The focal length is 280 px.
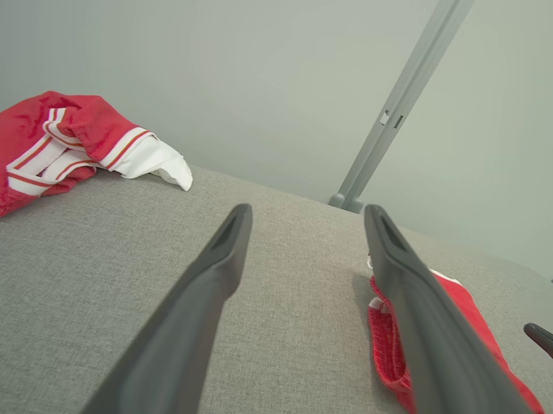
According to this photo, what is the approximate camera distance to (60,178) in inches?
10.40

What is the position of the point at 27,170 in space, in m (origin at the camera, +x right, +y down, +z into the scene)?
(-0.219, -0.032, 0.255)

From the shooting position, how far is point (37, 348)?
181 millimetres

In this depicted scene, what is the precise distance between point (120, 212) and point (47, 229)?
59 millimetres

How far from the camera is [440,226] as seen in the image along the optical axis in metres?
0.821

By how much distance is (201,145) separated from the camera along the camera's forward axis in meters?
0.674

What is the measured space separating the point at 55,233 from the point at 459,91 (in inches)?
30.19

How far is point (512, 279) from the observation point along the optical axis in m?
0.490

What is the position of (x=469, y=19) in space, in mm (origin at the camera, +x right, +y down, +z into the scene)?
(399, -391, 523)

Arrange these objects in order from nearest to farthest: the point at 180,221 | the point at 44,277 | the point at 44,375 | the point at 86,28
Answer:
the point at 44,375 < the point at 44,277 < the point at 180,221 < the point at 86,28

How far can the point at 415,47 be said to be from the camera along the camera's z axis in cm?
55.2

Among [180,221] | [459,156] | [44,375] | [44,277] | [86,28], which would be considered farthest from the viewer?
[459,156]

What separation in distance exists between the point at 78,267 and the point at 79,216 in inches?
2.32

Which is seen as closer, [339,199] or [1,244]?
[1,244]

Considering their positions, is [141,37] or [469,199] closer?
[141,37]

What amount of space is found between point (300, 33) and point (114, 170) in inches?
17.43

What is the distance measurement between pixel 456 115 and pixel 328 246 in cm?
54.0

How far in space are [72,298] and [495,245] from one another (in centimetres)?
109.2

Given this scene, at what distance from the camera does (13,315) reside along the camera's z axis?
0.623 ft

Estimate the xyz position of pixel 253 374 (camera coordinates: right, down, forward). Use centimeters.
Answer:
(-1.7, 12.3, 20.8)

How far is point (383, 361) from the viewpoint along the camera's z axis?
0.236 m

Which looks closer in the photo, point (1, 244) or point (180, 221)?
point (1, 244)

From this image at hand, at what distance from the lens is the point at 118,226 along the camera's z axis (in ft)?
0.888
